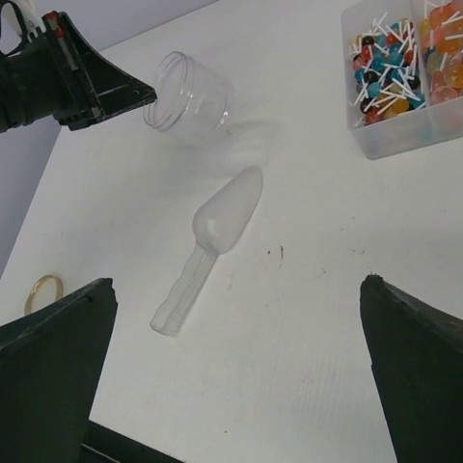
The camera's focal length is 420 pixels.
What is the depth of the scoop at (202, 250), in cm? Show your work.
True size ≈ 23.7 cm
Edge pixels: (156, 331), (250, 167)
Apparent size = √((250 - 156)² + (331 - 167)²) = 189 px
Depth = focal length × true size / apparent size = 420 × 23.7 / 189 = 52.7 cm
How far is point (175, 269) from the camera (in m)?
0.542
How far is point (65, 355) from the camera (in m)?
0.107
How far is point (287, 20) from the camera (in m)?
0.605
